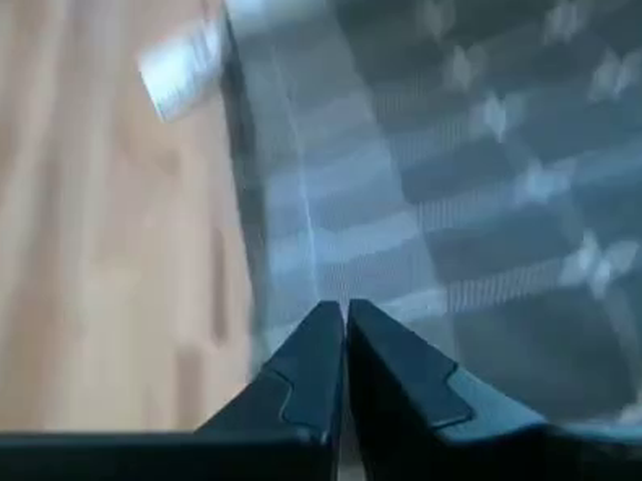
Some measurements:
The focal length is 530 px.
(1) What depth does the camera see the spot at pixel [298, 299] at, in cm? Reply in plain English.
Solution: The camera is separated from the spot at pixel [298, 299] by 18.0cm.
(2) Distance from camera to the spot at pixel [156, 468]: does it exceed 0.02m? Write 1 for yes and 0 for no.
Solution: 1
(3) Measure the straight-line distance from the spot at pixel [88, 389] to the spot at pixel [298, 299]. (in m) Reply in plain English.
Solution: The segment joining the spot at pixel [88, 389] and the spot at pixel [298, 299] has a length of 0.089m.
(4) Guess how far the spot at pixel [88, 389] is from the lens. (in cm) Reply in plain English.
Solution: From the lens, the spot at pixel [88, 389] is about 19.4cm away.
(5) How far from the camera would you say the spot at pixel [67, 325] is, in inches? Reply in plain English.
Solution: The spot at pixel [67, 325] appears at a camera distance of 8.2in.
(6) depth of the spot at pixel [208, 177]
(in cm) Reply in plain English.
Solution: The estimated depth of the spot at pixel [208, 177] from the camera is 21.8cm.
